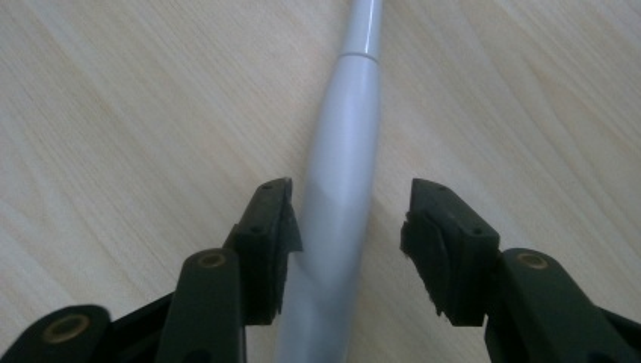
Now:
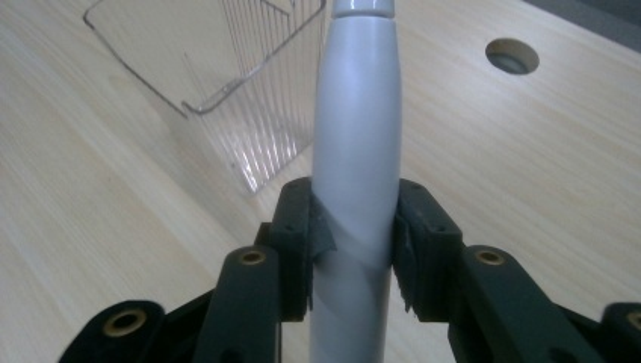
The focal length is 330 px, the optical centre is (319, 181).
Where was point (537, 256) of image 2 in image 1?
out of view
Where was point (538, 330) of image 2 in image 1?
on the gripper
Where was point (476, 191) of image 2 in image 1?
out of view
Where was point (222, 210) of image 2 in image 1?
out of view
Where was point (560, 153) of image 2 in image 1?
out of view
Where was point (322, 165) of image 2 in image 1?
moved
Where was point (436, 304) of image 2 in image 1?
on the gripper
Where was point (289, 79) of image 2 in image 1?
out of view
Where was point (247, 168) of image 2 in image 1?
out of view
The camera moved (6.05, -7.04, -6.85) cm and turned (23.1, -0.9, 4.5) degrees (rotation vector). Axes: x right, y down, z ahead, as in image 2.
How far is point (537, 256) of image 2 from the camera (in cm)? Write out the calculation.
In image 1: out of view, so can't triangulate
Depth ~ 22.8 cm
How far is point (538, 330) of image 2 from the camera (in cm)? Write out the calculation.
In image 1: it moves with the camera, so can't triangulate
Depth ~ 5.1 cm
